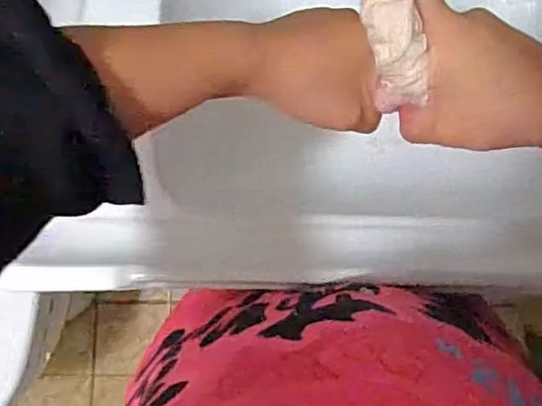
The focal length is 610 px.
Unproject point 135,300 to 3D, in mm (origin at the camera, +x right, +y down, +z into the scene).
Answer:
(-276, 200, 1358)

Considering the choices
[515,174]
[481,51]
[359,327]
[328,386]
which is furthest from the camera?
[515,174]

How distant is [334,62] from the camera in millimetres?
352

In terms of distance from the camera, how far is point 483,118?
0.33 m

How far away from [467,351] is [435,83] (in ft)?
0.55

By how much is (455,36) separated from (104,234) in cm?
36.3

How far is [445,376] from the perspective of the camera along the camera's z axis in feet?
1.06

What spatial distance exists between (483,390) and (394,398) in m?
0.07

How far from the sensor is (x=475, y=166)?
62.4 centimetres

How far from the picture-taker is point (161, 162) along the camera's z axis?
0.59 meters

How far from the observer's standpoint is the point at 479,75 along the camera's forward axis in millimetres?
327

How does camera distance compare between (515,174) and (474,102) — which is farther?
(515,174)

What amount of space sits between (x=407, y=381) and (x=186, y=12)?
0.43 metres

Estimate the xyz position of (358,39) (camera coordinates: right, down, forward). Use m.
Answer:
(0.052, -0.097, 0.352)

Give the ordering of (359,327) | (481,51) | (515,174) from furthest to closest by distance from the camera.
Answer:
(515,174) → (359,327) → (481,51)

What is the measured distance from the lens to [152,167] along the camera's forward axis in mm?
583

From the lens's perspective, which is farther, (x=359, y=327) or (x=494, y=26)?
(x=359, y=327)

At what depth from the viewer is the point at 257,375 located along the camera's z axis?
341 millimetres

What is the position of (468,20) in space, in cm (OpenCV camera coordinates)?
(11.2, -10.4, 32.8)

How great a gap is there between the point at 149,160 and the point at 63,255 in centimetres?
10.8

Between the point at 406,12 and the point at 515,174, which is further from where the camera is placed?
the point at 515,174

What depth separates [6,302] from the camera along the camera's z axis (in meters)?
0.86

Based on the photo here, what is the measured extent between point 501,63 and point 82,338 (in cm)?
119.6
